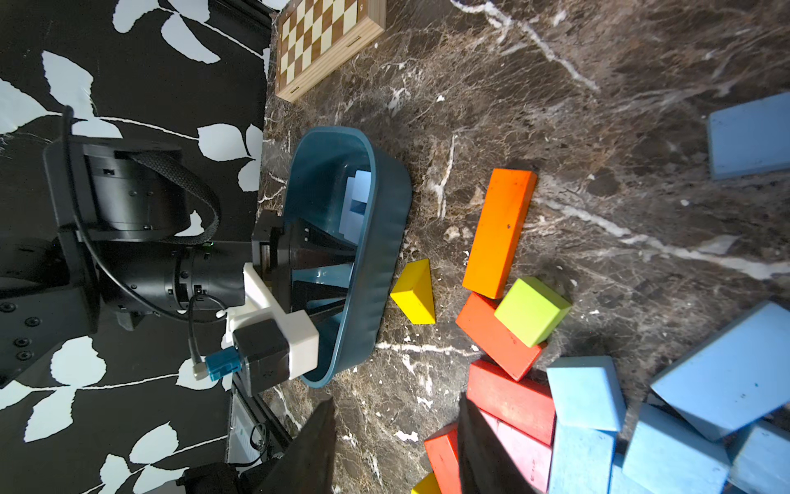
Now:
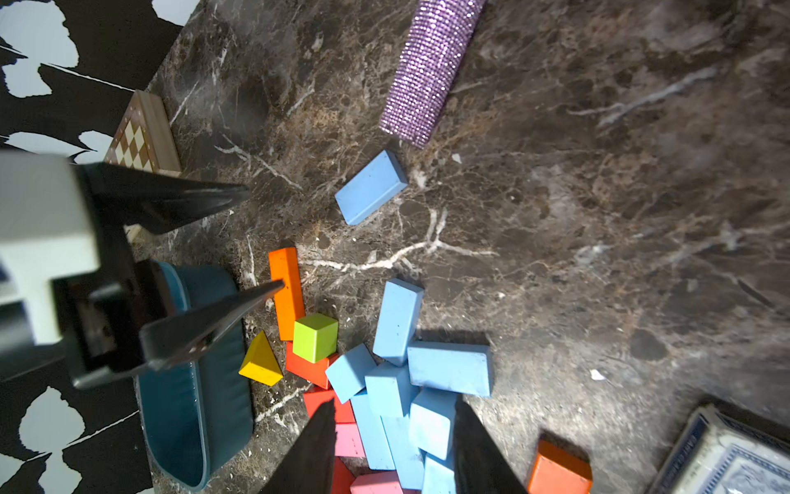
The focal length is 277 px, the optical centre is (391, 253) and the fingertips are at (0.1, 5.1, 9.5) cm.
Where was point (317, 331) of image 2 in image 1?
[558, 311]
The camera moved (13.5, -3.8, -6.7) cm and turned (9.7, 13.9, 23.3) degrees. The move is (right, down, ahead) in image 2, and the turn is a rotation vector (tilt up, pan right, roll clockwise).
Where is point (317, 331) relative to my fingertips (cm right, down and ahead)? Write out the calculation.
Match in image 1: (558, 311)
Lens distortion: small
Corrected for the turn = (558, 311) rotated by (-9.7, -13.9, -23.3) degrees = (498, 298)
Shift in x = 498 - 317 = 181 px
Pixels from centre = 498 - 391 = 107 px
Depth = (focal length * move right - pixels from centre * move ahead) / shift = (277 * 13.5 - 107 * (-6.7)) / 181 = (3739.5 - (-716.9)) / 181 = 4456.4 / 181 = 24.6 cm
Right of the camera: about -6.6 cm
Down from the camera: about 6.4 cm
From the fingertips = (right, down, depth) - fingertips = (-6.6, 6.4, 24.6) - (0.1, 5.1, 9.5) = (-6.7, 1.3, 15.1) cm
Is that point where the fingertips would close? no
